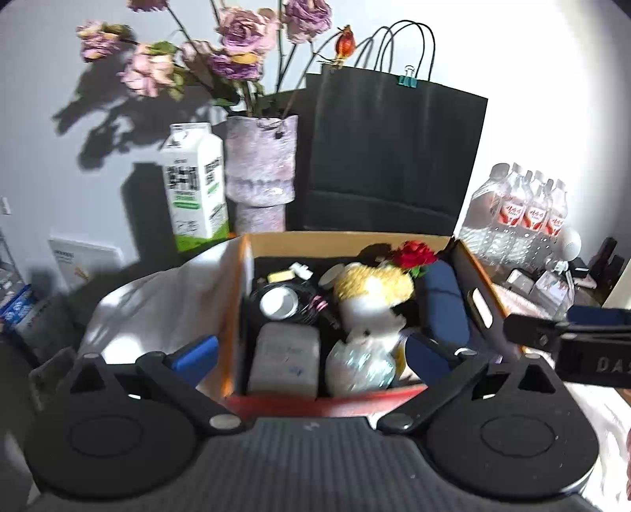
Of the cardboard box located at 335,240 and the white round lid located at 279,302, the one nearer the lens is the white round lid.
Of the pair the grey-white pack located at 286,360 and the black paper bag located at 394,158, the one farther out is the black paper bag.
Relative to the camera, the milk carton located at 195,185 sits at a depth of 16 inches.
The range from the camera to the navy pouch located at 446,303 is 13 inches.
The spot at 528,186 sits 18 inches from the camera.
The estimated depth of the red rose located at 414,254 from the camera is 14 inches.
